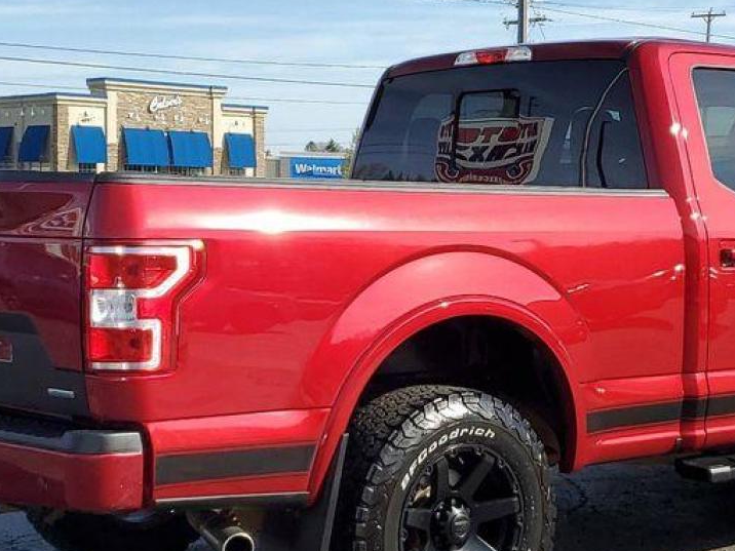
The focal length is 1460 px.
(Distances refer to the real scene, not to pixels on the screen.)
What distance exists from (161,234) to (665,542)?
9.99 feet

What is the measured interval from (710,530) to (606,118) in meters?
1.97

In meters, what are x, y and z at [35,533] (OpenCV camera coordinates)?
(-1.38, 1.08, 6.22)

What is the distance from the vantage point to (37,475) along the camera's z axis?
3889 mm

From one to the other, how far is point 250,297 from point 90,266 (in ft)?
1.40

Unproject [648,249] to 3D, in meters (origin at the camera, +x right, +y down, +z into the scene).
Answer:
(0.94, -0.09, 4.86)

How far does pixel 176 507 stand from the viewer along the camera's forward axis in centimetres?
394

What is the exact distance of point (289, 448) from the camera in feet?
13.3

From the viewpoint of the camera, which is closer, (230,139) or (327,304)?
(327,304)

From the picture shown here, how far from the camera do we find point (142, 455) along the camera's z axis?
12.5 feet

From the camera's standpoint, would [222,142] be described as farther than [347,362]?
Yes

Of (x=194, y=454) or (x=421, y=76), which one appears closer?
(x=194, y=454)

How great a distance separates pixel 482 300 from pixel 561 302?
1.12 feet

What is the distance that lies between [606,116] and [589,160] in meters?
0.17

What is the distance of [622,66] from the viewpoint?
5.26 m

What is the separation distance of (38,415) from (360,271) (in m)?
0.97

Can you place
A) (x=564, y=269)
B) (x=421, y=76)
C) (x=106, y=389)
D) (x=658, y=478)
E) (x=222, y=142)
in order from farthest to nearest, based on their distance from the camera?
(x=222, y=142) > (x=658, y=478) > (x=421, y=76) > (x=564, y=269) > (x=106, y=389)

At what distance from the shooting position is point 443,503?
14.4 feet

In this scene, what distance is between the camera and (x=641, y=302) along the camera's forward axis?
15.9 feet

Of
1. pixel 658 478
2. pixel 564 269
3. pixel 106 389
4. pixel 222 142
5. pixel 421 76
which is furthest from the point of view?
pixel 222 142

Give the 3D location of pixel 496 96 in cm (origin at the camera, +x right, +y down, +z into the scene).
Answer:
(51, -70, 575)

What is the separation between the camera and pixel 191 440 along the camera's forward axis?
3.89m

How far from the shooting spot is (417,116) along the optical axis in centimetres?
610
